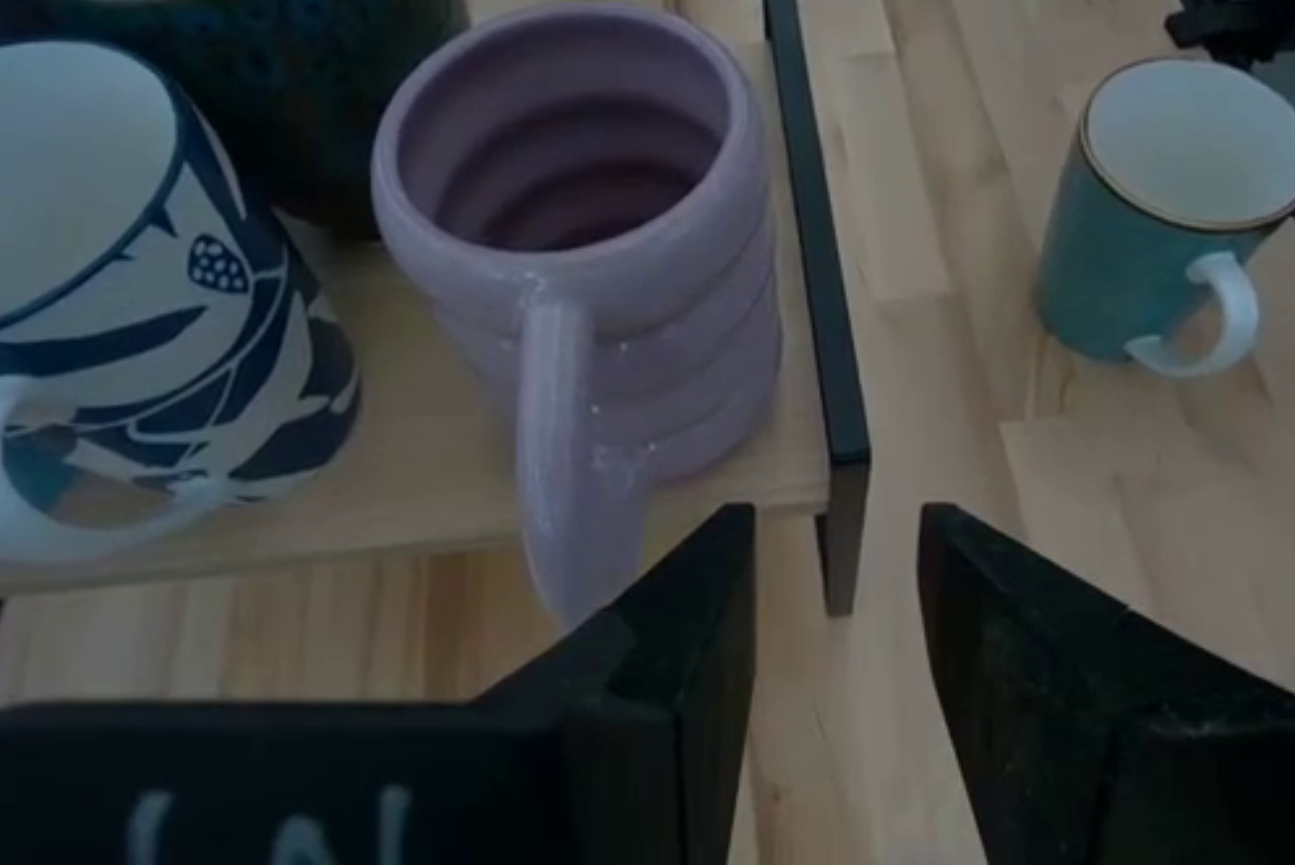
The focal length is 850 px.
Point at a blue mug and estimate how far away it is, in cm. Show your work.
Pixel: (1194, 160)
Opposite edges: (1130, 356), (1223, 67)
Apparent size = sqrt((1223 - 1130)^2 + (356 - 67)^2) = 304 px
Actual size: about 13.3 cm
Distance = focal length * actual size / apparent size = 850 * 13.3 / 304 = 37.2 cm
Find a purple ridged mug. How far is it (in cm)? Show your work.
Pixel: (573, 207)
Opposite edges: (505, 20), (700, 468)
Apparent size = sqrt((700 - 505)^2 + (468 - 20)^2) = 489 px
Actual size: about 12.2 cm
Distance = focal length * actual size / apparent size = 850 * 12.2 / 489 = 21.2 cm
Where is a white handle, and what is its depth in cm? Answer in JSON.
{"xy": [1217, 267], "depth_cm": 34.0}
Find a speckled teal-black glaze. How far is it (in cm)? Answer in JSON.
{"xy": [288, 16], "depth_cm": 20.8}
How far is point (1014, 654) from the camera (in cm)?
7.5
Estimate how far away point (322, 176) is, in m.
0.254
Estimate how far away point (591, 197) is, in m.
0.236
